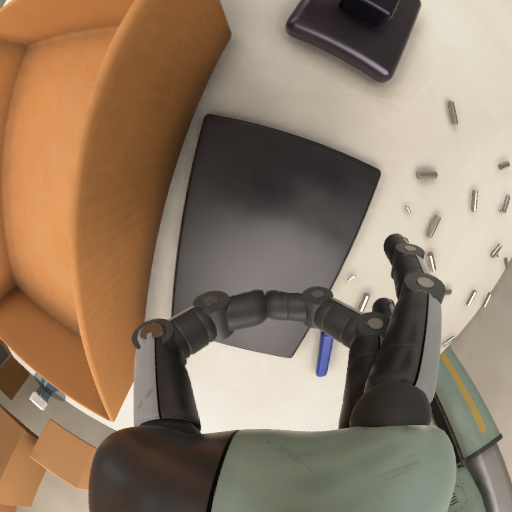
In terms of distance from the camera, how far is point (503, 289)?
0.900m

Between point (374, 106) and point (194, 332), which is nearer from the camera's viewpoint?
point (194, 332)

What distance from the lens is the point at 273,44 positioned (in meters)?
0.128

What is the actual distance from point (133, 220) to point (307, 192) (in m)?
0.137

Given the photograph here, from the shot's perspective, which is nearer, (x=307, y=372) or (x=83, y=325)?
(x=83, y=325)

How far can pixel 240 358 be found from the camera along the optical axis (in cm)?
27.9

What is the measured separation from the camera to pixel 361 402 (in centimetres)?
3.7

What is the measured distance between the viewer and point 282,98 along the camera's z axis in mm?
151

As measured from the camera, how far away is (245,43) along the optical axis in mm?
128

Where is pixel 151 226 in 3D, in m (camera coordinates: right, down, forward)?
(-0.091, -0.026, 0.179)

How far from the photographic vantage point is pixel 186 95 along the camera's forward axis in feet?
0.408

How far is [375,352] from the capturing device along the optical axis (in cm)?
6.7

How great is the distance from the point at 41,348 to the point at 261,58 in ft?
1.584

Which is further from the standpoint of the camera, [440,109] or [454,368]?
[454,368]

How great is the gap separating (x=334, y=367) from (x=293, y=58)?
0.370 meters

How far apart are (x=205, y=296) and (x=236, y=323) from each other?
22 mm

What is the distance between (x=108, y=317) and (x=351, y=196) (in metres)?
0.224

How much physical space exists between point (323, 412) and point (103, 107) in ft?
1.662

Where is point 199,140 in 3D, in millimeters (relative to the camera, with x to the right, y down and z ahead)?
(-46, -95, 161)

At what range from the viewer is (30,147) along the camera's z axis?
156 millimetres

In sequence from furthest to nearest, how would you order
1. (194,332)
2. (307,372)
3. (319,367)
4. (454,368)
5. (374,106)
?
(454,368)
(307,372)
(319,367)
(374,106)
(194,332)

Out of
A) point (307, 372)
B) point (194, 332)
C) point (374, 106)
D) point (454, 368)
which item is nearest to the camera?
point (194, 332)

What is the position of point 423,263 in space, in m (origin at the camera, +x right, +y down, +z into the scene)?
(0.074, 0.003, 0.078)
